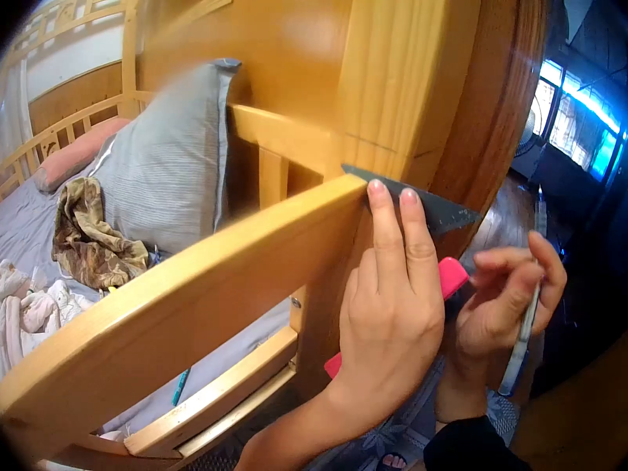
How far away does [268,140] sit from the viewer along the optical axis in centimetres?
35.4

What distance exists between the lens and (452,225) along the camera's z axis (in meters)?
0.142

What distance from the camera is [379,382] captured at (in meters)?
0.132

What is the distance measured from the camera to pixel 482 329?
13.5cm

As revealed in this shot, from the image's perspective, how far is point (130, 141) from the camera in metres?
0.468

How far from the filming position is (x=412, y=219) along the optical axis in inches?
5.76

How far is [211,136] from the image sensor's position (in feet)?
1.247
